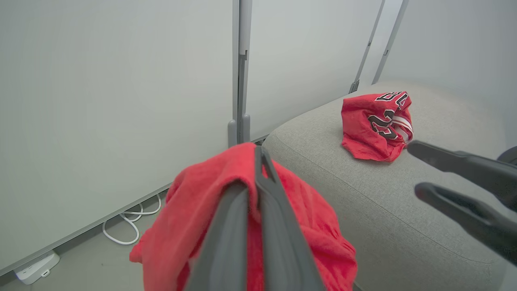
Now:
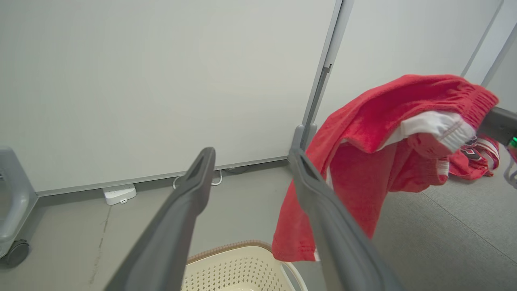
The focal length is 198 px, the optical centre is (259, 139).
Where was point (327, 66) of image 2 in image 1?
[243, 53]
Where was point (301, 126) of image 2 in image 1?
[233, 121]
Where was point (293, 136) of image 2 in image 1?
[227, 133]
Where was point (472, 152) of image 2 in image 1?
[389, 131]
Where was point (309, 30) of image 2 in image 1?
[210, 18]
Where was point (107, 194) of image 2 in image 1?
[20, 274]
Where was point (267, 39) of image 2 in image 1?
[158, 39]
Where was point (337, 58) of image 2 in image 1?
[251, 42]
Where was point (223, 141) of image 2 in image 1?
[146, 166]
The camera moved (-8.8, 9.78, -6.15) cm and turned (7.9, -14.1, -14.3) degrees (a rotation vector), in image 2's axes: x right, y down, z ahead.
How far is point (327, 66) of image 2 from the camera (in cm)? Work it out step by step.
Match in image 1: (243, 53)
Lens distortion: small
Corrected for the turn = (243, 53) rotated by (-7.9, 14.1, 14.3) degrees = (309, 87)
Parallax in y = 87 − 66 = 21 px
Pixels from centre = 87 − 139 = -52 px
Depth = (focal length × move down − pixels from centre × move ahead) / parallax = (198 × 9.78 − (-52) × (-6.15)) / 21 = (1936.44 − 319.8) / 21 = 1616.64 / 21 = 77.0 cm
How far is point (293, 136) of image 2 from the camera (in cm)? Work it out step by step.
Match in image 1: (227, 133)
Lens distortion: small
Corrected for the turn = (227, 133) rotated by (-7.9, 14.1, 14.3) degrees = (275, 159)
Parallax in y = 159 − 136 = 23 px
Pixels from centre = 159 − 139 = 20 px
Depth = (focal length × move down − pixels from centre × move ahead) / parallax = (198 × 9.78 − 20 × (-6.15)) / 23 = (1936.44 − (-123)) / 23 = 2059.44 / 23 = 89.5 cm
